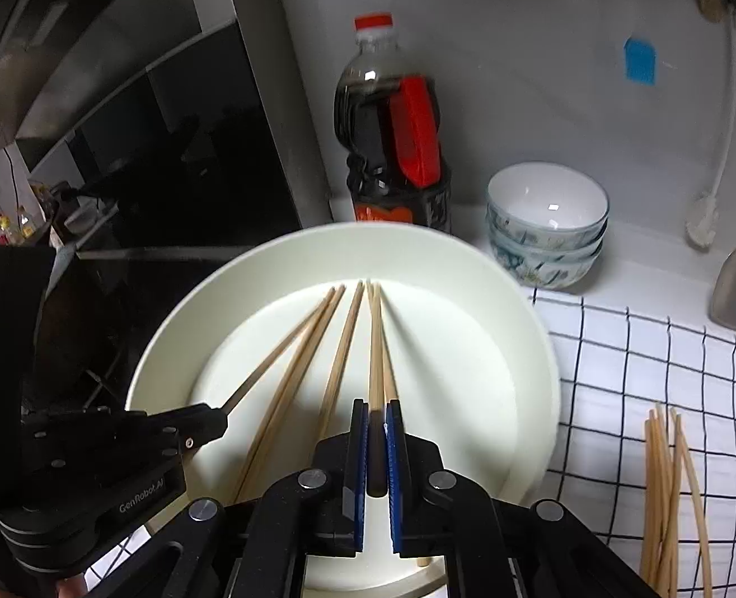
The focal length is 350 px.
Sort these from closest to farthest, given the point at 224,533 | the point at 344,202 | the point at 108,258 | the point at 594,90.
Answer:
the point at 224,533 → the point at 594,90 → the point at 344,202 → the point at 108,258

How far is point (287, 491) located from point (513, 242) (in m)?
0.266

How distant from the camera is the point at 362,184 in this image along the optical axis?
0.306 m

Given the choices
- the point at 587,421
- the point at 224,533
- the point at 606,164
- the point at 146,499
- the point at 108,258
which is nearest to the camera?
the point at 224,533

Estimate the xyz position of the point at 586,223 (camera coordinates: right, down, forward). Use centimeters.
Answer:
(18.2, -6.8, 24.3)

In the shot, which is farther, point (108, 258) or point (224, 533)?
point (108, 258)

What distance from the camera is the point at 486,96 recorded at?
0.965 ft

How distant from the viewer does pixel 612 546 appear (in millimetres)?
140

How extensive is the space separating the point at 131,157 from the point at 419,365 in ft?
1.650

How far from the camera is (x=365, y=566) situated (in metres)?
0.155

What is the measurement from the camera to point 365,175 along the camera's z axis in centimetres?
29.9

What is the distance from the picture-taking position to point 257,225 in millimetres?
416

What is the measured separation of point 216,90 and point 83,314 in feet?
0.888

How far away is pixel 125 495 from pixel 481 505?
4.34 inches

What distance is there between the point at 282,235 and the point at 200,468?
0.287 m

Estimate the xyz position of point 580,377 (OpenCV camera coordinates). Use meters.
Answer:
(0.174, 0.060, 0.238)

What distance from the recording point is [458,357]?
0.824 feet

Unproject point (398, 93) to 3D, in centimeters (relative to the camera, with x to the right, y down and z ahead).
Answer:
(2.3, -16.4, 23.8)

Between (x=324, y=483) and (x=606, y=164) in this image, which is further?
(x=606, y=164)

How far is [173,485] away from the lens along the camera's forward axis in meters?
0.104

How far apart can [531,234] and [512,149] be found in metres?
0.132

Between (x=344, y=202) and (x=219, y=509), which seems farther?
(x=344, y=202)

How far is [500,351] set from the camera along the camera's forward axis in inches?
9.65
